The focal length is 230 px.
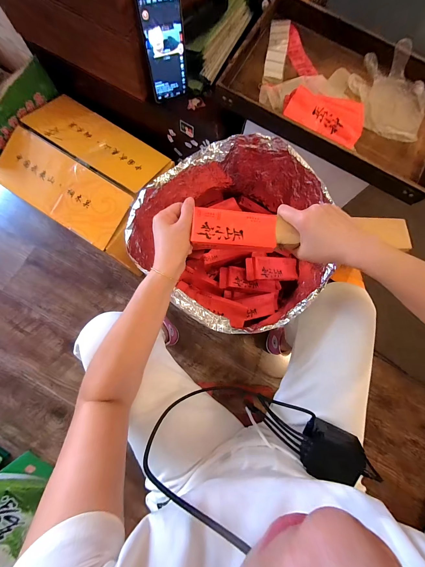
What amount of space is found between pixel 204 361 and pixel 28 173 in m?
0.756

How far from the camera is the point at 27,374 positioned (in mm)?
783

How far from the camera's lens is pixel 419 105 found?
1.683ft

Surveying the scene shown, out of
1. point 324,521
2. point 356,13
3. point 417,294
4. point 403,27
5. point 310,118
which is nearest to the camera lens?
point 324,521

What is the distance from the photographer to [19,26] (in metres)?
0.531

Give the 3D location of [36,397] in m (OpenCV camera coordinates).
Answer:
(-0.590, 0.382, 0.771)

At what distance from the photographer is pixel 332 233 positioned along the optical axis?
0.990ft

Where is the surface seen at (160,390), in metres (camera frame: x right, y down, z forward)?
(-0.090, 0.185, 0.397)

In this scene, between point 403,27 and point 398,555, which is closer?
point 398,555

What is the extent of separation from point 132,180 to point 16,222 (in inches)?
24.81

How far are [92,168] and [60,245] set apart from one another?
0.436 m

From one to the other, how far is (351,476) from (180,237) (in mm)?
454

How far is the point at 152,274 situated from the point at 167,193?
23.1 cm

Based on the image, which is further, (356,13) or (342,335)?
(356,13)

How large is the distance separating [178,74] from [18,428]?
1103 mm

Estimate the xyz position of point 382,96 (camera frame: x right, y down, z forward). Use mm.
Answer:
(377, -416, 511)

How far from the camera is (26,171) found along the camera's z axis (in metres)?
0.584

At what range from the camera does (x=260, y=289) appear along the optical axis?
0.546 m

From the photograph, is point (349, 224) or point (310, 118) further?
point (310, 118)

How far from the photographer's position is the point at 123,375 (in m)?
0.314

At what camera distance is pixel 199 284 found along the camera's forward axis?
1.826ft

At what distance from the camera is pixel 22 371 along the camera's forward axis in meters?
0.783

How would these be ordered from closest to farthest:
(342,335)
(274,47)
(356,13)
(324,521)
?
(324,521), (342,335), (274,47), (356,13)
